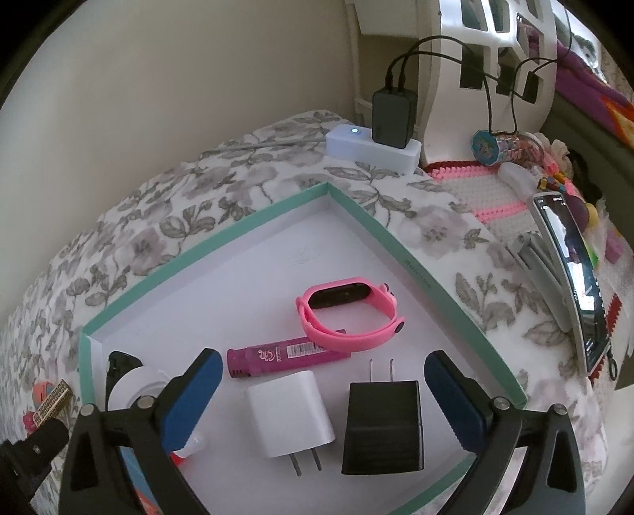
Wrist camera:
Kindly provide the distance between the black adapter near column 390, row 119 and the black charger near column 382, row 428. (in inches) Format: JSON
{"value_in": 10.6}
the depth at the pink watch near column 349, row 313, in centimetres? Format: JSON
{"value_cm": 16.9}
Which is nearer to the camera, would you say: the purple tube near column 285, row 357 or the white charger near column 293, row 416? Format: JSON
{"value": "white charger"}
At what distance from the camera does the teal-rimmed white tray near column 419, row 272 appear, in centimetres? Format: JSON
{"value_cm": 15.4}
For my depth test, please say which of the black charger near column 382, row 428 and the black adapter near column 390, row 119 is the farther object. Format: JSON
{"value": "black adapter"}
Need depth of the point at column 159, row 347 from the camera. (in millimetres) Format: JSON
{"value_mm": 166}
